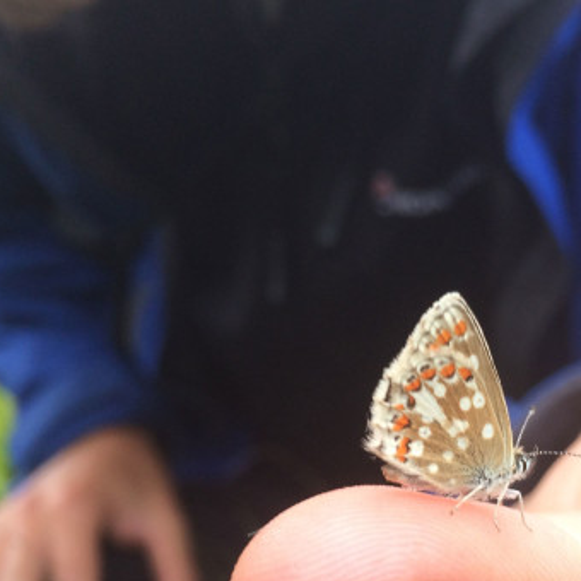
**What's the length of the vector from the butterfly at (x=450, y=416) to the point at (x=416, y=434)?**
Approximately 0.3 cm.

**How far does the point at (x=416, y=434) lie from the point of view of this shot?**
It's roughly 9.5 cm from the lens.

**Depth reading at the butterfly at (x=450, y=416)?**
Roughly 9.6 cm.

